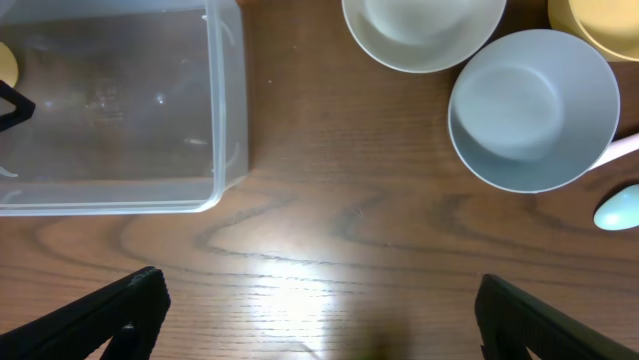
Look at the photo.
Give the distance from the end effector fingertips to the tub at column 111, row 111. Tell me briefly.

My estimate: 31.7 centimetres.

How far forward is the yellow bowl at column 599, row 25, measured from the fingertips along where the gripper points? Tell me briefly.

Roughly 22.5 centimetres.

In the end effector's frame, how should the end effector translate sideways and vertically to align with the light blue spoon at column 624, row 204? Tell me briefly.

It's 26.0 centimetres right and 6.2 centimetres down.

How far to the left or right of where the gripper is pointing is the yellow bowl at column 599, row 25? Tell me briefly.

23.3 centimetres right.

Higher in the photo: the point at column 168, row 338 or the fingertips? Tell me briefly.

The fingertips are higher in the photo.

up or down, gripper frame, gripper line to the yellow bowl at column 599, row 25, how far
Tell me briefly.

Target offset 7.6 centimetres up.

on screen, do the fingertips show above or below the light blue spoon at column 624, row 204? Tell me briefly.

The fingertips appear below the light blue spoon at column 624, row 204 in the camera image.

